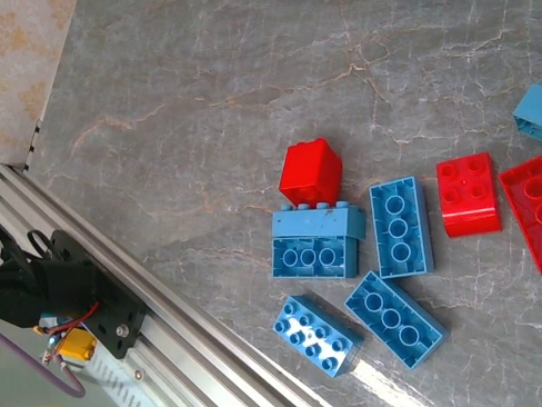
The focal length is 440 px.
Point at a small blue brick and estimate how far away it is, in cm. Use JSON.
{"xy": [402, 325], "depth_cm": 28.8}
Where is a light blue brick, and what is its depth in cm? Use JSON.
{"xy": [400, 216], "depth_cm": 29.2}
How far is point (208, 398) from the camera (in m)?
0.406
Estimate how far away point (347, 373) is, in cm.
32.7
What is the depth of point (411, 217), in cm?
29.4
